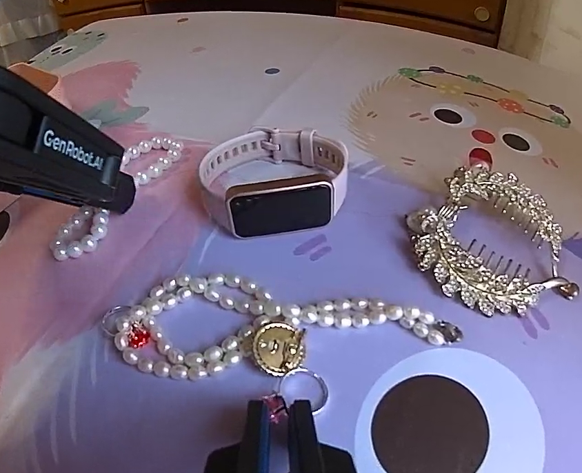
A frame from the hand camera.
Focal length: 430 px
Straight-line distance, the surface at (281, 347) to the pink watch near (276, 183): 6 centimetres.
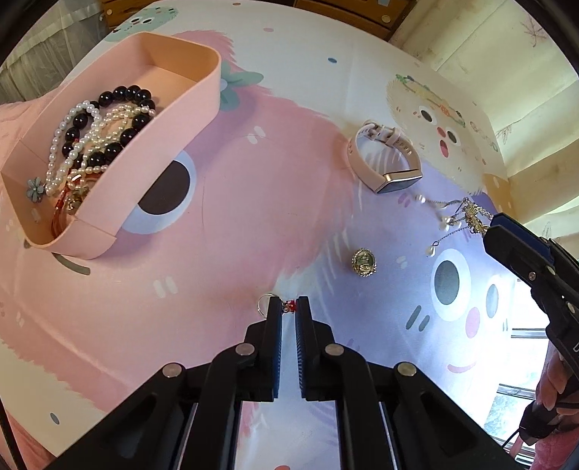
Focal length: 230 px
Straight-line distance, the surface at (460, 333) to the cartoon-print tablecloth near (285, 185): 21 centimetres.
